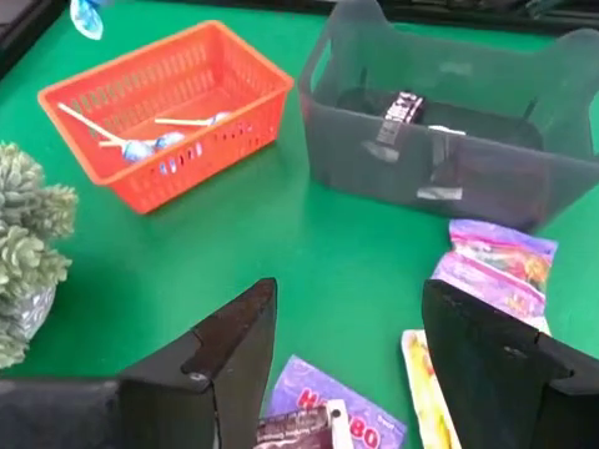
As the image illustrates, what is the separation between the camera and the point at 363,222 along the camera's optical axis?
292 mm

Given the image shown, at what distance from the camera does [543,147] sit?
327 mm

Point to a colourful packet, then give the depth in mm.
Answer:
[501, 263], 260 mm

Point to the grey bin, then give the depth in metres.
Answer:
(469, 164), 0.241 metres

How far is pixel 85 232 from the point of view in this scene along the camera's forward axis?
29.0cm

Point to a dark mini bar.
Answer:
(401, 114)

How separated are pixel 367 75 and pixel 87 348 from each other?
0.31 metres

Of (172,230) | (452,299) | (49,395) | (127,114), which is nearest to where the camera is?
(49,395)

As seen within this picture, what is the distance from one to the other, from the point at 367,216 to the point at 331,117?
8.3 centimetres

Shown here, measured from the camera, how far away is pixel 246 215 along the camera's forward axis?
0.30m

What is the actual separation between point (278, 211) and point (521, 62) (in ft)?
0.72

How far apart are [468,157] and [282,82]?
0.14 meters

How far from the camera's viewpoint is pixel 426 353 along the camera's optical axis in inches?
8.89

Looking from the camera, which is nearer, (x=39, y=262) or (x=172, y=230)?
(x=39, y=262)

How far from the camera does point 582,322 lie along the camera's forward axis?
9.82 inches

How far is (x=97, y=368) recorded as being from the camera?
0.24 m

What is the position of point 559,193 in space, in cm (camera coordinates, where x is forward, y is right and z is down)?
(24.0, 15.5, -1.8)

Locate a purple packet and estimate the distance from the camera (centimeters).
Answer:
(312, 383), 22.3 centimeters

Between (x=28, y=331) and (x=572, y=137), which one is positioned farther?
(x=572, y=137)

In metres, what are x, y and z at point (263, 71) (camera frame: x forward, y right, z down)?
(0.309, -0.027, -0.117)

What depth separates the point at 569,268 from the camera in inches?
10.63
